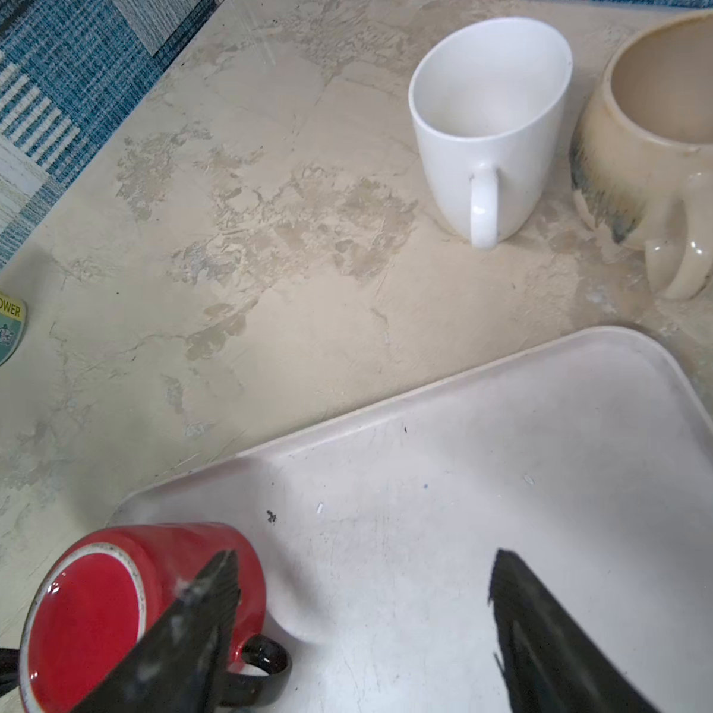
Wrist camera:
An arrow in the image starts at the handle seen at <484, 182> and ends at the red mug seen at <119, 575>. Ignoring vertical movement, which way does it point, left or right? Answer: left
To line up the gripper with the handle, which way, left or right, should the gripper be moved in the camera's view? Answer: right
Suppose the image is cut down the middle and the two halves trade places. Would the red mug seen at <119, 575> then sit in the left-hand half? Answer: no
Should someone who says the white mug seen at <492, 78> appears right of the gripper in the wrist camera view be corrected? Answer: no
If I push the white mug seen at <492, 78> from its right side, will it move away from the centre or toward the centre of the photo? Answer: toward the centre
